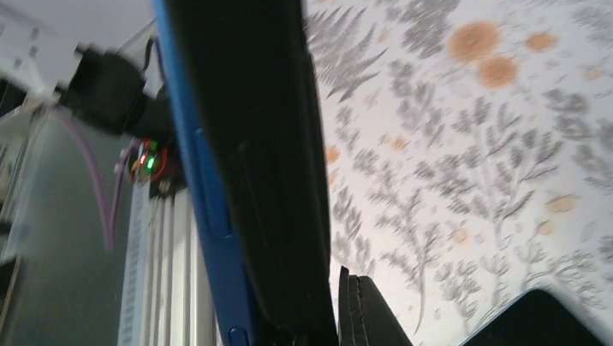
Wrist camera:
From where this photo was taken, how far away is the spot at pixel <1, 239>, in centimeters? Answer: 75 cm or so.
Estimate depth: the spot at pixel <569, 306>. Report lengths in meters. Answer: 0.21 m from the camera.
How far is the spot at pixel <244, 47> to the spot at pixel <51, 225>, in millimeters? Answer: Roughly 755 mm.
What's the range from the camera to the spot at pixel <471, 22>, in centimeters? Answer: Maybe 32 cm.
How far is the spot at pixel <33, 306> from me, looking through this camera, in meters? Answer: 0.58 m from the camera.
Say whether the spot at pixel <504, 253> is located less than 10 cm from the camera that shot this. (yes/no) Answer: No.
